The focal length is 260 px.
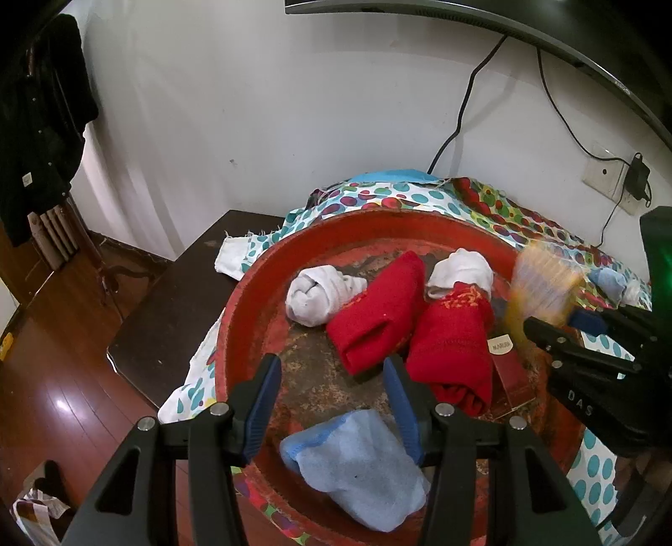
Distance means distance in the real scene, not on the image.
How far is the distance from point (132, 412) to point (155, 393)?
2.334 ft

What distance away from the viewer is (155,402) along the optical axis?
303 mm

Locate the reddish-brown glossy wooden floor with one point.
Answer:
[50,370]

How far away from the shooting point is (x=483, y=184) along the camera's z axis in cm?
34.3

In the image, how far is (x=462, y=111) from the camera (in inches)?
11.45

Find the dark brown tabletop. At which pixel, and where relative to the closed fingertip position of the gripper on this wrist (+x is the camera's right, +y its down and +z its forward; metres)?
(167, 311), offset (-0.312, 0.006, 0.291)

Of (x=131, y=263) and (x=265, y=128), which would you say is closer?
(x=265, y=128)

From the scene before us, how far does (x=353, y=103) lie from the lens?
1.182 ft

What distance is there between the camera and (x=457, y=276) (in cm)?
20.6

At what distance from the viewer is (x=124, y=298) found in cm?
98.6

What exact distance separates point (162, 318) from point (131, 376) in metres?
0.128

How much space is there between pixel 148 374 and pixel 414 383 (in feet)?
1.397

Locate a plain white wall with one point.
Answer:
(293,105)

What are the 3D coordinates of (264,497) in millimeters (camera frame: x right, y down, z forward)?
(-36, 112, 103)

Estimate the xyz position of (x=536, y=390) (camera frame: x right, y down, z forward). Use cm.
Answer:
(18.7, 9.2, 16.7)

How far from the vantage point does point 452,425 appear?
0.065m

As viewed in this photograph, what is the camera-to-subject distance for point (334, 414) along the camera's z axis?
0.172 m

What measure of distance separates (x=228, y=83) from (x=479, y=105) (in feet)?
1.610

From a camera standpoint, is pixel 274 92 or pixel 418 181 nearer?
pixel 418 181

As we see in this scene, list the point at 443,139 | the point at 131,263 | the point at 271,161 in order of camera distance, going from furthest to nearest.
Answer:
the point at 131,263
the point at 271,161
the point at 443,139
